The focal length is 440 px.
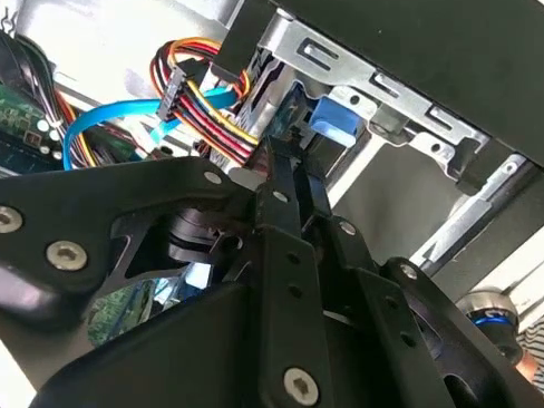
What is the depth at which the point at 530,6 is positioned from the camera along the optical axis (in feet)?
0.391

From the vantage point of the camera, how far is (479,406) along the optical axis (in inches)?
3.64

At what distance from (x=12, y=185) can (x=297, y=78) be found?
105 millimetres

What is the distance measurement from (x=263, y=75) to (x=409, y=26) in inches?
3.52

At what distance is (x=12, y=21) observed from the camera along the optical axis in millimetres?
218

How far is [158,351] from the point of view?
2.59 inches

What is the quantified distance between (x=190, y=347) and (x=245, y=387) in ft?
0.035

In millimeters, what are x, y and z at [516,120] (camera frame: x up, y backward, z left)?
(26, -138, -75)

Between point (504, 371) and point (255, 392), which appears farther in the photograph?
point (504, 371)

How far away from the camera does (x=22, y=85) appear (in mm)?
219

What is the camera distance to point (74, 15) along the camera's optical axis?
0.901 ft

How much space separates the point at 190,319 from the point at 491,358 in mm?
67

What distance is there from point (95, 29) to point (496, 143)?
250mm

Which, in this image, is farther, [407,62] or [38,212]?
[407,62]

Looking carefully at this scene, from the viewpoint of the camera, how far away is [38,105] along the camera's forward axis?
0.233 metres

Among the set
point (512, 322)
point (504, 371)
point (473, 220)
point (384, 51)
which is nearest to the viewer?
point (504, 371)

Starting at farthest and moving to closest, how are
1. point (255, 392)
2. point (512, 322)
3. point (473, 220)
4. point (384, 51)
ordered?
point (512, 322) > point (473, 220) > point (384, 51) > point (255, 392)

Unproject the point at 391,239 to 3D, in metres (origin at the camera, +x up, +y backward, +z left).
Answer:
(-0.018, -0.227, -0.061)

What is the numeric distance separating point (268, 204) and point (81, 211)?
0.047m

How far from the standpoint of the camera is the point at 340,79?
0.133m

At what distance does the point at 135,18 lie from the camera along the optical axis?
0.277 meters

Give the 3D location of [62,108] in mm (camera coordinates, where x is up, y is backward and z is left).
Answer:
(52, -237, 115)

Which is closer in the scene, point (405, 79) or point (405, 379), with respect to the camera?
point (405, 379)
